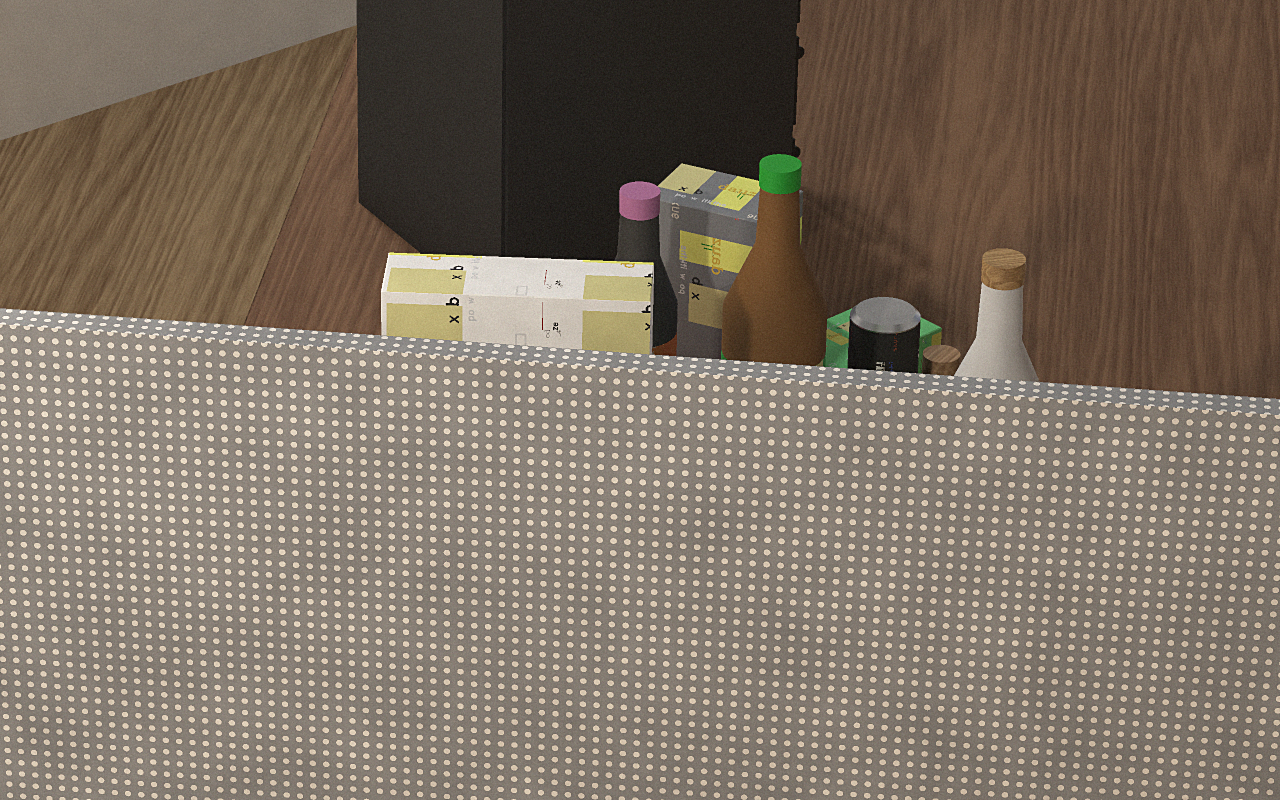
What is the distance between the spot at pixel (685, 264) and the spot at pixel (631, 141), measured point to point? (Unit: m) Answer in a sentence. The segment joining the spot at pixel (685, 264) and the spot at pixel (631, 141) has a length of 0.20 m.
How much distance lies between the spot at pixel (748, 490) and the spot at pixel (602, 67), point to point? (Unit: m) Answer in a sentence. From the spot at pixel (748, 490) to the spot at pixel (602, 67) it is 0.92 m.
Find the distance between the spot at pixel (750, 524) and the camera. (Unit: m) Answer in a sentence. From where the picture was taken, the spot at pixel (750, 524) is about 2.94 m away.
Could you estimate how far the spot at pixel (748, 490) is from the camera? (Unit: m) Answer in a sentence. The spot at pixel (748, 490) has a depth from the camera of 2.93 m.
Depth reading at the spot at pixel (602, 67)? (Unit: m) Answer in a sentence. The camera is separated from the spot at pixel (602, 67) by 3.79 m.
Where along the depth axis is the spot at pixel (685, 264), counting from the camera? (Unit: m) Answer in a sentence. The z-distance from the camera to the spot at pixel (685, 264) is 3.68 m.
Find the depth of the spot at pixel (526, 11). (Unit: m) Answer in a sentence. The camera sees the spot at pixel (526, 11) at a depth of 3.73 m.
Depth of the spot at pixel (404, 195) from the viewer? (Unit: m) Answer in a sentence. Measured from the camera, the spot at pixel (404, 195) is 3.95 m away.
